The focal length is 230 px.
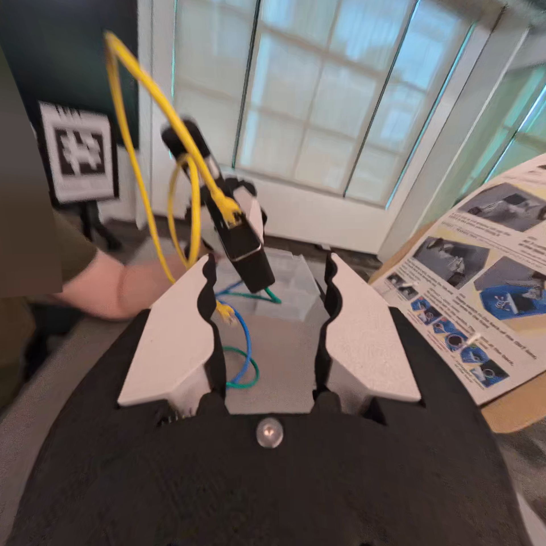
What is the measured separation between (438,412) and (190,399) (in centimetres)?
6.6

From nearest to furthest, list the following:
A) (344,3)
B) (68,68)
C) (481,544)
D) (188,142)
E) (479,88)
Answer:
(481,544)
(188,142)
(68,68)
(344,3)
(479,88)

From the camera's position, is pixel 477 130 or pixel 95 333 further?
pixel 477 130

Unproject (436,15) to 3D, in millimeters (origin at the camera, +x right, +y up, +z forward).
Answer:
(1726, 2723, 2420)

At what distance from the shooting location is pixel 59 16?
0.970m

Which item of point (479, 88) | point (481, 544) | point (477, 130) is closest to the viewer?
point (481, 544)

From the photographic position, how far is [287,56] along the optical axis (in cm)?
238.3

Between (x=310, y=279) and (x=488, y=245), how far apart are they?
0.361m

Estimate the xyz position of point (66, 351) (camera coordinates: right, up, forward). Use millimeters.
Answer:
(-346, -131, 384)

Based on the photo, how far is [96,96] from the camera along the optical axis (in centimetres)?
112.1

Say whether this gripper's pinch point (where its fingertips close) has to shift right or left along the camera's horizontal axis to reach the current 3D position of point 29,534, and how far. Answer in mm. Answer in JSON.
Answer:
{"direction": "left", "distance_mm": 41}

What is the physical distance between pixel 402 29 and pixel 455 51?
71.8cm

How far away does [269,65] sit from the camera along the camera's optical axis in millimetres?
2395

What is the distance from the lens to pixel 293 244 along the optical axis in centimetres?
323.4

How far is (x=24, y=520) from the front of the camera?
0.138ft

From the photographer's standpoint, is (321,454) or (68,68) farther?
(68,68)

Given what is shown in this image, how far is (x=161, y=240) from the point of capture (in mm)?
791

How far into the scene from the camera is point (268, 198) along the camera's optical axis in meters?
2.998

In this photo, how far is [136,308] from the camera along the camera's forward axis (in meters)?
0.432

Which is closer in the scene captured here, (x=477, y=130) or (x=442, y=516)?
(x=442, y=516)

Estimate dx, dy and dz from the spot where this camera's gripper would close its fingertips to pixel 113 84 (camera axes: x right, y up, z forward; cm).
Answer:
(-11.7, 12.8, 1.6)

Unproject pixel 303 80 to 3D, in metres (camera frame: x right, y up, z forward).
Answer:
(0.334, 2.106, 2.504)

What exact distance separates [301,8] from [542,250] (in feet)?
10.444

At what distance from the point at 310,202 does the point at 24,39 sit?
2.659 metres

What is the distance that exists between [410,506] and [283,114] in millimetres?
3187

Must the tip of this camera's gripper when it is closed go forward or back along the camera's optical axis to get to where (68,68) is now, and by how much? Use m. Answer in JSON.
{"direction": "forward", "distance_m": 0.899}

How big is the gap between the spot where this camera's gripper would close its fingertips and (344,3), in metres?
3.458
